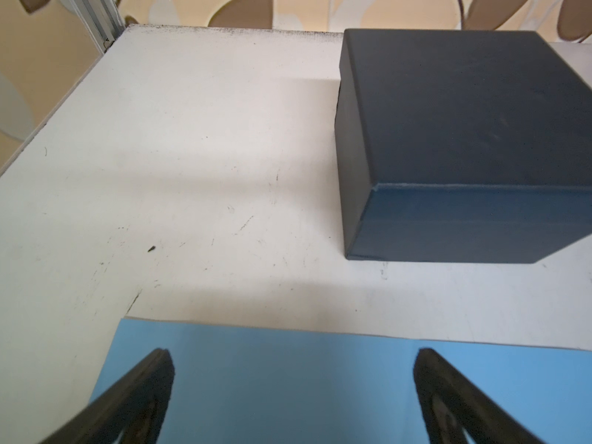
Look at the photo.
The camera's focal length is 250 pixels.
Depth of the surface at (x=445, y=88) from the viewer? (Unit: millimeters) Number only. -> 138
Depth reading at the surface at (x=184, y=182)? (Unit: millimeters) Number only. -> 201
Looking at this photo, what's the depth of the surface at (x=568, y=22)? (Unit: millimeters) Number only. -> 336
How far back from the lens is the surface at (x=163, y=80)? (Unit: millimeters) Number only. -> 275
I'm checking: the surface at (x=553, y=208) further than 300 millimeters from the camera? -> no
How distant is the surface at (x=445, y=88) from the surface at (x=47, y=180)? (Unit: millimeters) Number only. -> 297
How far do you reckon the surface at (x=331, y=348) is from the surface at (x=184, y=182)? (Unit: millimeters) Number only. -> 159
The surface at (x=47, y=180) is it farther from camera than the surface at (x=331, y=348)? -> yes
